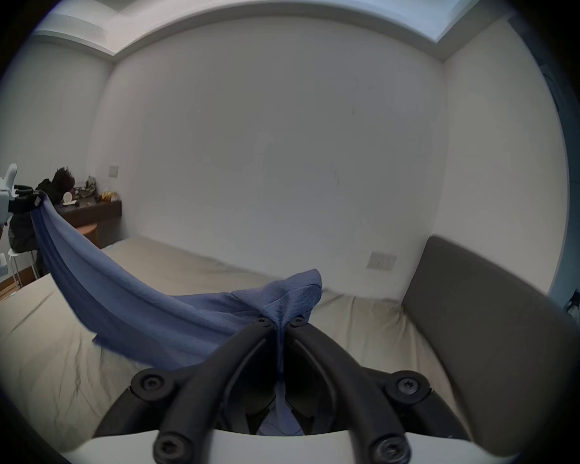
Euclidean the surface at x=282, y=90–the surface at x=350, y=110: 38.9 centimeters
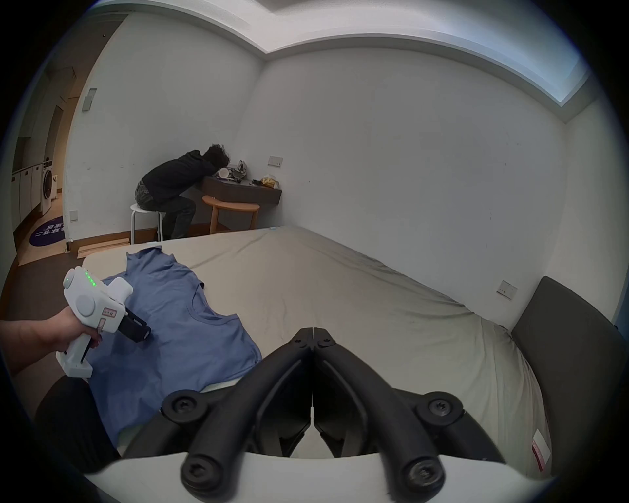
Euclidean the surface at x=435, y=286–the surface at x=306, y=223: 112.1 centimeters
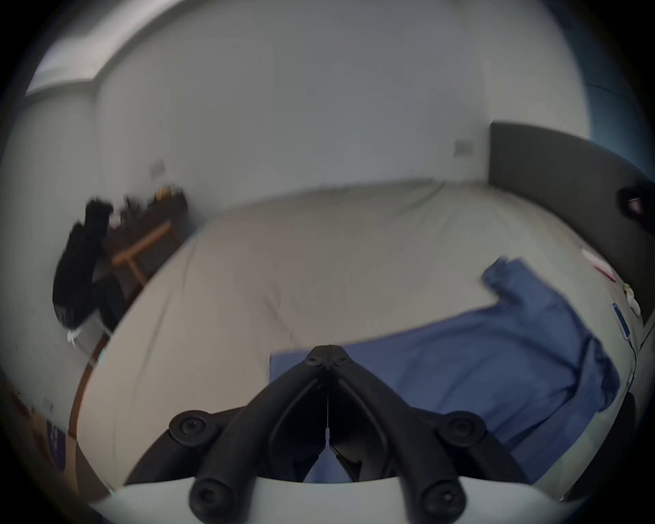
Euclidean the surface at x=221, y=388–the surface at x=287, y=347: 13.9 centimeters
